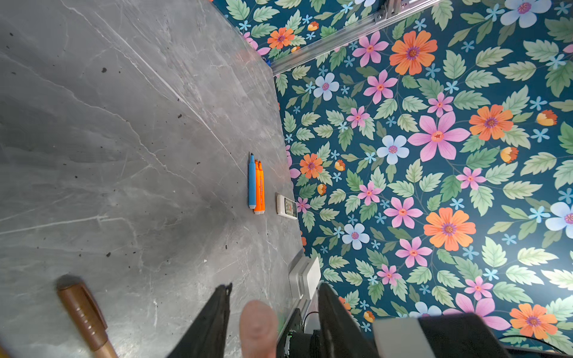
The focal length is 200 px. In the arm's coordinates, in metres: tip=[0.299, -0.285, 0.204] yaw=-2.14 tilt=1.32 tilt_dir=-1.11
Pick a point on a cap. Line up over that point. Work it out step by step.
Cap: pixel (259, 325)
Spot straight below the gripper: (76, 301)
Offset right in the image ≈ 0.320 m
Offset up in the image ≈ -0.038 m
Image right, in the arm's axes = (cos(yaw), sin(yaw)) = (cos(-2.14), sin(-2.14)) = (-0.539, -0.842)
Image up, in the arm's axes = (-sin(yaw), cos(yaw)) = (0.842, -0.539)
Move = offset right × image right + offset up × image up = 0.320 × (-0.539, -0.842) + (-0.038) × (0.842, -0.539) = (-0.204, -0.249) m
Target = tip + move = (0.299, -0.285) + (-0.204, -0.249) = (0.095, -0.534) m
Length of the move = √((-0.204)² + (-0.249)²) = 0.322 m
Lined up to begin with (within 0.02 m)? 0.322 ≥ 0.02, so no
